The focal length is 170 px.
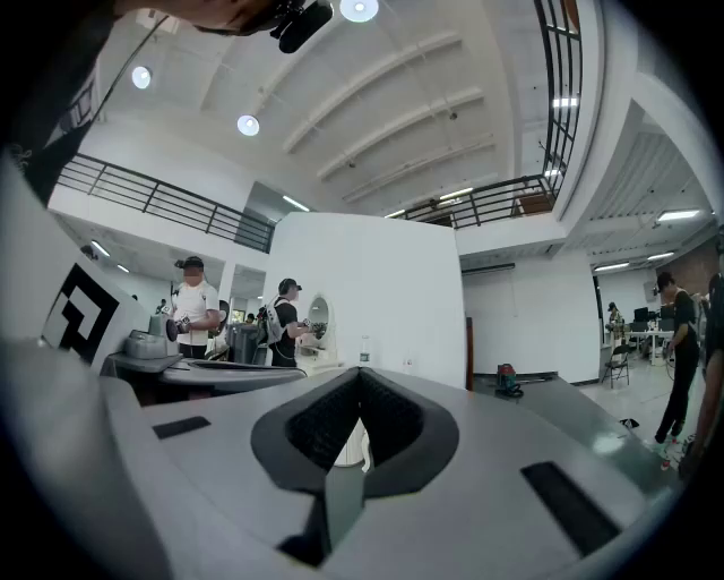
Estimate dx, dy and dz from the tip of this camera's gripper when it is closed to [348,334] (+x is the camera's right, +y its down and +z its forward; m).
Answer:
(-0.155, 0.467, 1.694)

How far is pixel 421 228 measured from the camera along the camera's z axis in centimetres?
153.5

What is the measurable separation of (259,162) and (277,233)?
7.396ft

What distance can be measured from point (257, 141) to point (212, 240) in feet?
10.165

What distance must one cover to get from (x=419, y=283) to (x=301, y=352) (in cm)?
165.9

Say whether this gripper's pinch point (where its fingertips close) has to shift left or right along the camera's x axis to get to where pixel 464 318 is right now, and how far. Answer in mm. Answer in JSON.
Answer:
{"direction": "right", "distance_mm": 775}

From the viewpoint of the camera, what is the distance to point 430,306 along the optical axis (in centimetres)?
134.9

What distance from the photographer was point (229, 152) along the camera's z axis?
294.3cm

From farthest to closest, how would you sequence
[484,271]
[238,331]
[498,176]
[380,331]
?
1. [498,176]
2. [484,271]
3. [238,331]
4. [380,331]

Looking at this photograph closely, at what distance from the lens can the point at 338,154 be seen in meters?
4.211

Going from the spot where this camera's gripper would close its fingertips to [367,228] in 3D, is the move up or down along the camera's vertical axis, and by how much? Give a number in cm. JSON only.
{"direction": "up", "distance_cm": 74.5}

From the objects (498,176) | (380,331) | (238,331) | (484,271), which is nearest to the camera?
(380,331)

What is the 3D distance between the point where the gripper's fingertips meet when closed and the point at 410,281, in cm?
145.9

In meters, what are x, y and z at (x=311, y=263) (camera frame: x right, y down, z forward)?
(-0.791, -0.353, 2.505)

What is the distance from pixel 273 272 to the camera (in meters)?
3.327

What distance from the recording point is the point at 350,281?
1945mm

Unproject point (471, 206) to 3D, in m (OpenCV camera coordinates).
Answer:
(1.978, -1.476, 2.679)

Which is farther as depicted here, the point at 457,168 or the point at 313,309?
the point at 457,168

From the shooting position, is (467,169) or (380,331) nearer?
(380,331)

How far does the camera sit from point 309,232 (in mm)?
2756

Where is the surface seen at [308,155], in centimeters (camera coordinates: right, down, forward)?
(-164.5, -386.9, 418.6)

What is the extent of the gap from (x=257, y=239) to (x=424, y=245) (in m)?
3.874

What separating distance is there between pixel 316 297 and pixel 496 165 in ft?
20.144

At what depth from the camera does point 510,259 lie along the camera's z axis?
2.722 m

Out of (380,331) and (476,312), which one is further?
(476,312)

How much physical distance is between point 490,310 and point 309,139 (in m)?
6.087

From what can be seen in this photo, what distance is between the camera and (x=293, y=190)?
175.04 inches
